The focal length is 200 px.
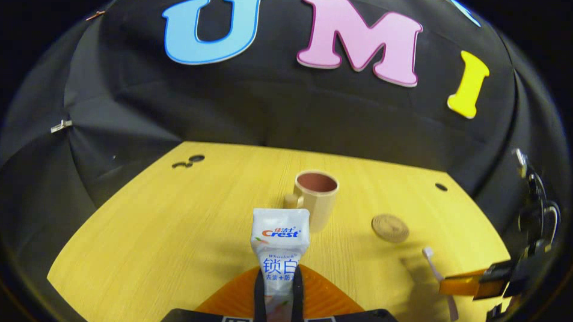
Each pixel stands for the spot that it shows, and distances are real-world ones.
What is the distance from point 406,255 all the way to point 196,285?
1.231ft

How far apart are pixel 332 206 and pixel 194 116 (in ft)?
1.771

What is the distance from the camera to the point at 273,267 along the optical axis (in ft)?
0.373

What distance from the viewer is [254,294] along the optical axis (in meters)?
0.083

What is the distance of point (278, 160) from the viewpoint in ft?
1.936

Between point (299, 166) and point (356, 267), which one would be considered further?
point (299, 166)

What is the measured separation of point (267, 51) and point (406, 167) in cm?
65.4

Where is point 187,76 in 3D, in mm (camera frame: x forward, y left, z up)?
(484, 296, 306)

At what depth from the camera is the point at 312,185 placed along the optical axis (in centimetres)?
34.7

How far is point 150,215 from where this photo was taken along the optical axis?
31.4 cm

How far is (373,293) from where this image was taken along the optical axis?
0.207 meters

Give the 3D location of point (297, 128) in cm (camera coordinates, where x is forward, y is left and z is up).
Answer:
(59.5, -3.6, 11.7)

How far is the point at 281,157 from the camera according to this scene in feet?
2.019

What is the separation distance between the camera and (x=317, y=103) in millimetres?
531

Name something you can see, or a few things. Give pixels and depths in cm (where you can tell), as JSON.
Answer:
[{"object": "wooden desktop", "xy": [156, 245], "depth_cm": 25.0}, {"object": "white toothpaste tube", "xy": [280, 245], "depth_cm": 12.8}, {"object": "round brown coaster", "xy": [389, 227], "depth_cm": 34.8}, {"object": "toothbrush", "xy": [435, 270]}, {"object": "beige cup", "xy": [315, 199], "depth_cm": 30.0}]

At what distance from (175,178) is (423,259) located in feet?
2.060

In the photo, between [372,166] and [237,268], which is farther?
[372,166]

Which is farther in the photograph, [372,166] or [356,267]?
[372,166]
